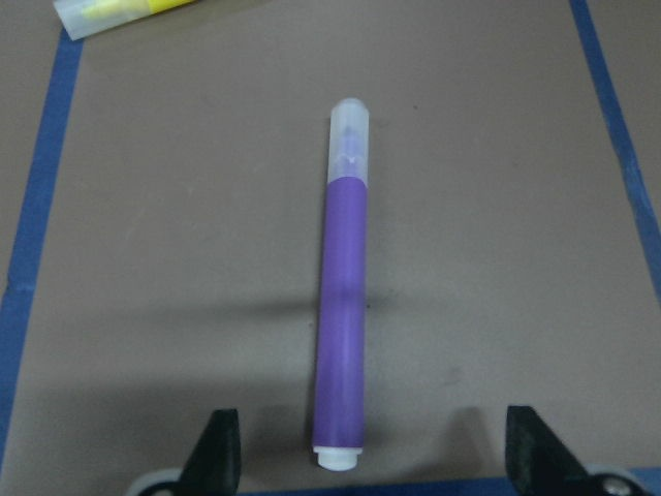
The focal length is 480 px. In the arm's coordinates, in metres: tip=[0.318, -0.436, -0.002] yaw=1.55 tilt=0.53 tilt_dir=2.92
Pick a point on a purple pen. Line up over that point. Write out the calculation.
Purple pen: at (343, 342)
Going straight down, the gripper lands at: (369, 421)
Offset right in the picture ≈ -0.010 m
Offset up in the picture ≈ 0.025 m
Picture right, in the arm's axes = (cos(yaw), sin(yaw)) = (cos(1.55), sin(1.55)) = (0.021, 1.000)
Picture up, in the arm's axes = (-sin(yaw), cos(yaw)) = (-1.000, 0.021)
Move = offset right * picture right + offset up * picture up = -0.010 * (0.021, 1.000) + 0.025 * (-1.000, 0.021) = (-0.025, -0.009) m
Target = tip + move = (0.318, -0.436) + (-0.025, -0.009) = (0.293, -0.445) m
Distance to move = sqrt((-0.025)^2 + (-0.009)^2) = 0.027 m
Lined up already (within 0.02 m)? 0.027 >= 0.02, so no
